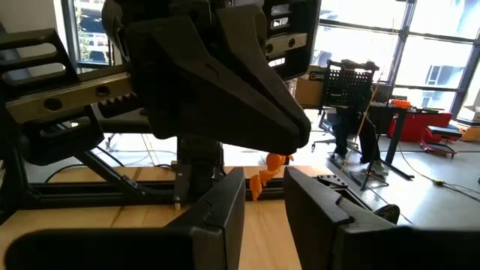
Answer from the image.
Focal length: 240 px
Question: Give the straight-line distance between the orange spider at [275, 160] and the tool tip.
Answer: 0.5 in.

